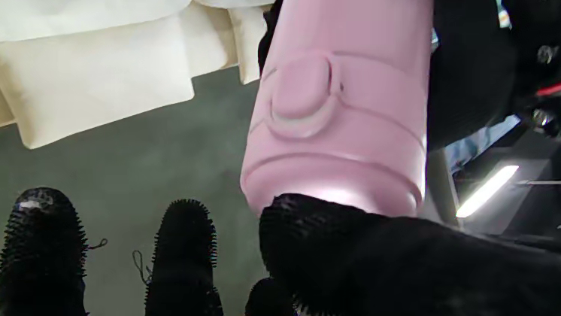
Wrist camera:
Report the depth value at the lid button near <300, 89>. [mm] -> About 136 mm from the camera.
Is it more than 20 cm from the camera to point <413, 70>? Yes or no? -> no
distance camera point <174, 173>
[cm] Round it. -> It's about 74 cm away.
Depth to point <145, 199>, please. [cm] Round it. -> The camera is 69 cm from point <145, 199>.
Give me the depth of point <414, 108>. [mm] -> 140 mm, roughly.
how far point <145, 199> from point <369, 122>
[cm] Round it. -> Approximately 62 cm.
